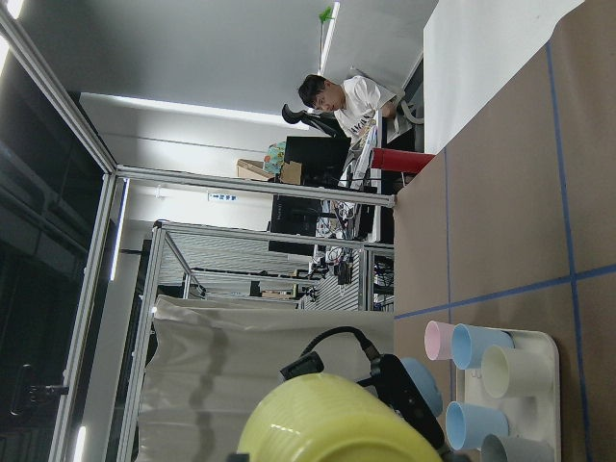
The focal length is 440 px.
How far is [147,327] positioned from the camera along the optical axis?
6.151 ft

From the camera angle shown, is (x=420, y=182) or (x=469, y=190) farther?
(x=420, y=182)

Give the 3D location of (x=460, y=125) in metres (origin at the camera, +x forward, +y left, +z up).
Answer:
(1.285, -0.437, 0.300)

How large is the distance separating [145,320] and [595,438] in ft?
5.548

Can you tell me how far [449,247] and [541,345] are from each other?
0.392 m

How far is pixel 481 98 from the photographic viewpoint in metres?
1.175

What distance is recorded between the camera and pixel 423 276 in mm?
1188

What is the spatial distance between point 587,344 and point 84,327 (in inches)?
47.71

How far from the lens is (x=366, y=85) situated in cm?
253.0

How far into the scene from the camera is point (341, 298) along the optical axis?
7.764 ft

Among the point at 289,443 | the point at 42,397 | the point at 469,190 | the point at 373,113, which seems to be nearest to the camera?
the point at 289,443

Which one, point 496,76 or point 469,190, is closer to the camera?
point 469,190

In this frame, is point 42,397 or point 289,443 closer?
point 289,443

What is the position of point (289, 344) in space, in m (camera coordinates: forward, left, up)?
(1.884, 0.084, -0.485)

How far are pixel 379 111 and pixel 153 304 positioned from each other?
1457mm

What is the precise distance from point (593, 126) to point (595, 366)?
1.068ft

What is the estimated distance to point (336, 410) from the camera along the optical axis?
229 mm

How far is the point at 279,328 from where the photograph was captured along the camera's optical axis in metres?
1.877

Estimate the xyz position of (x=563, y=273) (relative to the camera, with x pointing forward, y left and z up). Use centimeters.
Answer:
(65.2, -37.3, -6.5)

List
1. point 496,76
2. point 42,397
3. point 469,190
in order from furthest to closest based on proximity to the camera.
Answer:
point 42,397
point 496,76
point 469,190

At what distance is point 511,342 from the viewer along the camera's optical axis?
29.46 inches

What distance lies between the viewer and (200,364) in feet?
6.070

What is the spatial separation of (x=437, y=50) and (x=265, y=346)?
4.320ft
